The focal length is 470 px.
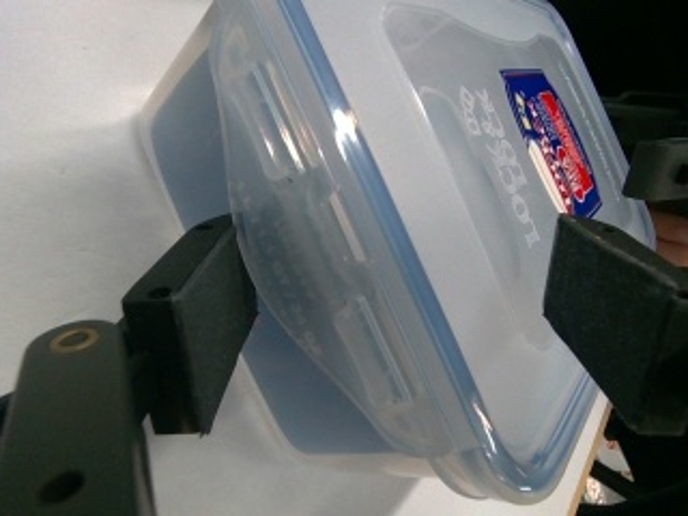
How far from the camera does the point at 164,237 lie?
122 millimetres

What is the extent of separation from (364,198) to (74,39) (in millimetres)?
92

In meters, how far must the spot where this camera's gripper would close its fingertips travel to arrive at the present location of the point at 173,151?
0.057

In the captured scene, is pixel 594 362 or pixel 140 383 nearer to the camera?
pixel 140 383

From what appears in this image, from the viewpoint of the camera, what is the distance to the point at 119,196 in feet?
0.385

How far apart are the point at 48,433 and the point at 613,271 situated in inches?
3.57

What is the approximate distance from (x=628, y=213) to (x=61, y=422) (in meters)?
0.205

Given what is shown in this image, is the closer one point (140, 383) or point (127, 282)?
point (140, 383)

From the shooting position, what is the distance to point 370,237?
0.082m

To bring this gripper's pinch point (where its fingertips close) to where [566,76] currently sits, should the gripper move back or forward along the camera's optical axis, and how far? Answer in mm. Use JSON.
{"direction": "forward", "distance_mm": 70}

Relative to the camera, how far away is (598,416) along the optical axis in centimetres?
27.1

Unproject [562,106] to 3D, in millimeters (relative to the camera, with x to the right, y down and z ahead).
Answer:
(80, -56, 167)

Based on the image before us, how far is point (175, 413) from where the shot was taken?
70 mm

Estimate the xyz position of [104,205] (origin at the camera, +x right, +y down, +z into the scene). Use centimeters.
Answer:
(-5.7, -1.3, 11.5)

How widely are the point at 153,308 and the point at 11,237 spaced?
0.057 metres

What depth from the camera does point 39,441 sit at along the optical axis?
48 mm

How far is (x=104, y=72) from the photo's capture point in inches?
4.82

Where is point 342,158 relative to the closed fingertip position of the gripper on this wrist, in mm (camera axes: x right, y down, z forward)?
(-11, -13, -27)

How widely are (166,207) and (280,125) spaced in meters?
0.054

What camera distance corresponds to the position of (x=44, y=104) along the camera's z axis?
11.1cm

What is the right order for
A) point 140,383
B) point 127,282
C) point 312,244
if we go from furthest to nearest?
point 127,282, point 312,244, point 140,383

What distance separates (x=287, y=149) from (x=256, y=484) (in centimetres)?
8.4

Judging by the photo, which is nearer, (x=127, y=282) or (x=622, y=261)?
(x=622, y=261)

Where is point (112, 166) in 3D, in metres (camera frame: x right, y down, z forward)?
(-0.057, -0.023, 0.118)

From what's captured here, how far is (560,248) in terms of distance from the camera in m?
0.101

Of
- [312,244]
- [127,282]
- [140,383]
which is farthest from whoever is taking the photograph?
[127,282]

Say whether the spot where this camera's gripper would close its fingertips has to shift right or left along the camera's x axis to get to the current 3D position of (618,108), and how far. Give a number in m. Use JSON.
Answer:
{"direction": "right", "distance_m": 0.141}
